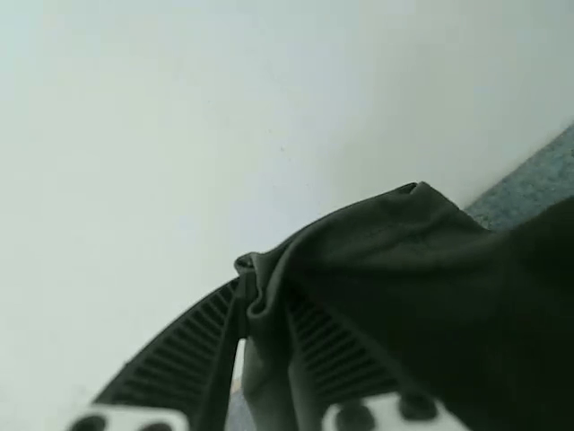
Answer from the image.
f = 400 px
- What is the direct line distance between the surface at (47, 69) and the surface at (108, 274) in inches? Leave out the unit.
= 7.4
- Checking: how far is the surface at (234, 202) from my camera right now in inches? Leave out the unit.
= 14.5
- I want to know how far the surface at (108, 274) is from the camera. Use inches. Leave out the unit.
= 15.3
- Of the surface at (47, 69) and the surface at (449, 97), which sits deeper in the scene?
= surface at (449, 97)
- Need the closer of the surface at (513, 181) and the surface at (465, 29) to the camera.
= surface at (465, 29)
- Estimate how far from the lens the surface at (113, 243) is. Use inches. Leave out the unit.
= 14.6
